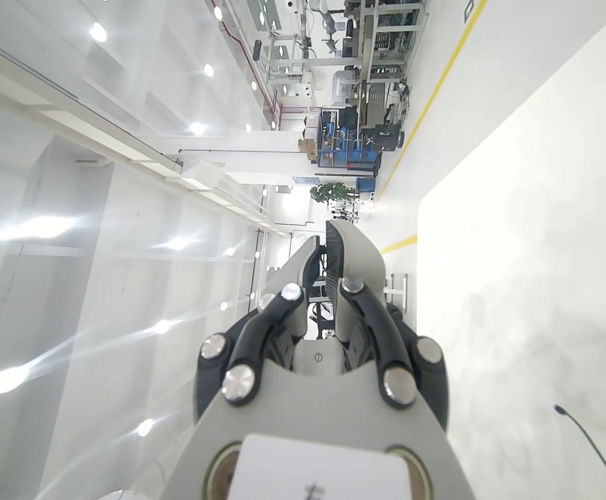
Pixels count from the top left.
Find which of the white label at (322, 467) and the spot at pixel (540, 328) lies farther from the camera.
The spot at pixel (540, 328)

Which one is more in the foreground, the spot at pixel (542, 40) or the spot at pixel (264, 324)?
The spot at pixel (264, 324)

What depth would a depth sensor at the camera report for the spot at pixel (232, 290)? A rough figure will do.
About 259 inches

